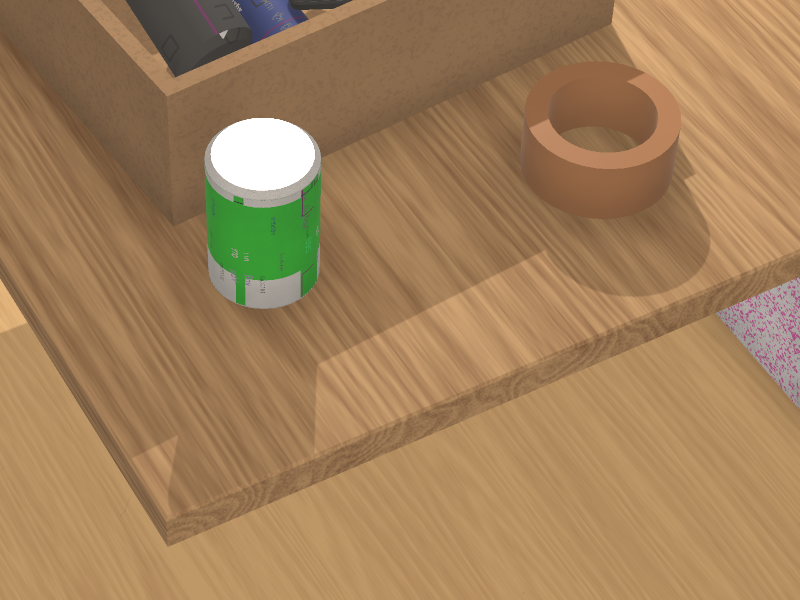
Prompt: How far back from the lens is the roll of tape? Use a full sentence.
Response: By my estimate, the roll of tape is 5 ft from the camera.

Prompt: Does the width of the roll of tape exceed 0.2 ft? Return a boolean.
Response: true

